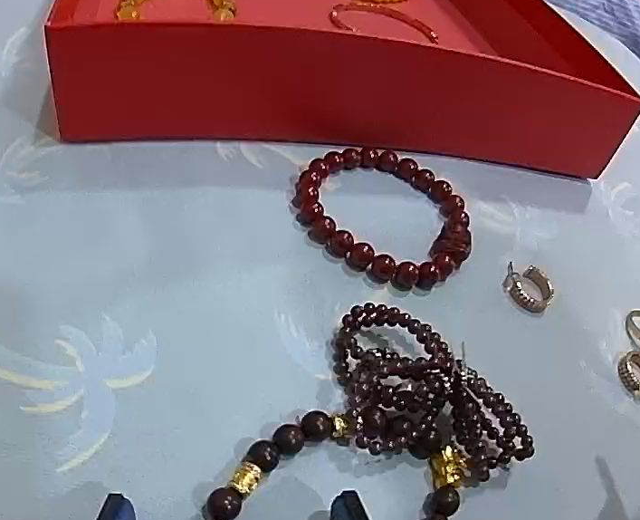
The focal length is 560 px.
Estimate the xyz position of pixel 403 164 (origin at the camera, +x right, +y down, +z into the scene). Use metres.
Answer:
(0.033, -0.037, 0.212)

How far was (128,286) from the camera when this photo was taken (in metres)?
0.154

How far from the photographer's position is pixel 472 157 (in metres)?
0.231

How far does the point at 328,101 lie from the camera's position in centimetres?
19.8

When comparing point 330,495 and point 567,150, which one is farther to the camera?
point 567,150

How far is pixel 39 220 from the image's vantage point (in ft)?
0.534

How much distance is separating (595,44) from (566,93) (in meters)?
0.283

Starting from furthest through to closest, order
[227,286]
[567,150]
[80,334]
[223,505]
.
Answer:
[567,150] → [227,286] → [80,334] → [223,505]

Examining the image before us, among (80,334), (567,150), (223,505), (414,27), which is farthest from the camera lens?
(414,27)

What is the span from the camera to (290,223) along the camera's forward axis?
18.5cm

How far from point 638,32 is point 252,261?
0.590 m

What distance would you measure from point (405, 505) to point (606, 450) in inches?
3.05

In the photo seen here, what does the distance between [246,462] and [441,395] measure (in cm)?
5.6

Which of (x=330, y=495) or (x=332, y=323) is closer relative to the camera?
(x=330, y=495)

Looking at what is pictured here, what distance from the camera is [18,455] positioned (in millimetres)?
115

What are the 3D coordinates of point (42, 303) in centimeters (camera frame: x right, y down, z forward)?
(-7.8, 1.0, 14.4)

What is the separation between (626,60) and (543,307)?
1.224 ft

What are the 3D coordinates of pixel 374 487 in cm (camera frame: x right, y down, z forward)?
(1.5, 5.7, 13.3)

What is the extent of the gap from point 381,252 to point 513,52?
202 millimetres

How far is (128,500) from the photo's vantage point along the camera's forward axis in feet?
0.349

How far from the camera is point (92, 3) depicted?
0.243m

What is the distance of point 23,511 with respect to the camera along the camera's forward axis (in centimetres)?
10.6
